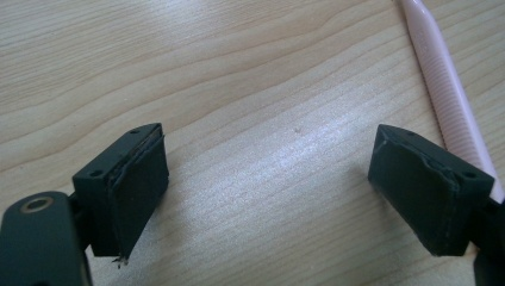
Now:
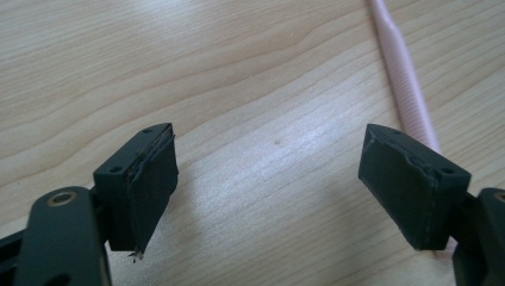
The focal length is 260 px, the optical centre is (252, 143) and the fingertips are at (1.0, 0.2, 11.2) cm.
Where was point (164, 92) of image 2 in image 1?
[177, 76]
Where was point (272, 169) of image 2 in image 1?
[292, 159]
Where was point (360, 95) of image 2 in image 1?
[387, 83]
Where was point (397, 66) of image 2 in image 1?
[429, 52]
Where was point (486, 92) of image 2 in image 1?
out of view
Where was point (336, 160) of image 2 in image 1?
[362, 150]
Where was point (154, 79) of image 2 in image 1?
[166, 63]
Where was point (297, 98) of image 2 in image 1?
[319, 84]
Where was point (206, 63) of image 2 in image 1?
[222, 48]
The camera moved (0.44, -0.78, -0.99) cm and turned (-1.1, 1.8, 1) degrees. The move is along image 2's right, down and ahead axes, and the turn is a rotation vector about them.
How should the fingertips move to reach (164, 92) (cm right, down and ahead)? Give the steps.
Match in image 1: (177, 76)
Lens distortion: small
Corrected for the turn = (177, 76) rotated by (1.1, -1.8, -1) degrees = (166, 71)
Shift in y = 71 - 92 = -21 px
Pixels from centre = 71 - 143 = -72 px
Depth = (focal length * move down - pixels from centre * move ahead) / shift = (260 * (-0.78) - (-72) * (-0.99)) / (-21) = (-202.8 - 71.28) / (-21) = -274.08 / (-21) = 13.1 cm
Right of the camera = (x - centre x) * depth / focal length = (164 - 252) * 13.1 / 260 = -4.4 cm
Down from the camera = (y - centre y) * depth / focal length = (92 - 143) * 13.1 / 260 = -2.6 cm
Offset = (right, down, depth) - fingertips = (-4.4, -2.6, 13.1) - (1.0, 0.2, 11.2) = (-5.4, -2.8, 1.9) cm
Would closing now pinch that exact spot? no
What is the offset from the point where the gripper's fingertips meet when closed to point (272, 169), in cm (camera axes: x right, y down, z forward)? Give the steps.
Match in image 1: (292, 159)
Lens distortion: small
Corrected for the turn = (292, 159) rotated by (1.1, -1.8, -1) degrees = (284, 153)
Shift in y = 153 - 169 = -16 px
Pixels from centre = 153 - 143 = 10 px
Depth = (focal length * move down - pixels from centre * move ahead) / shift = (260 * (-0.78) - 10 * (-0.99)) / (-16) = (-202.8 - (-9.9)) / (-16) = -192.9 / (-16) = 12.1 cm
Right of the camera = (x - centre x) * depth / focal length = (272 - 252) * 12.1 / 260 = 0.9 cm
Down from the camera = (y - centre y) * depth / focal length = (169 - 143) * 12.1 / 260 = 1.2 cm
Offset = (right, down, depth) - fingertips = (0.9, 1.2, 12.1) - (1.0, 0.2, 11.2) = (-0.1, 1.0, 0.9) cm
Would closing now pinch that exact spot? maybe
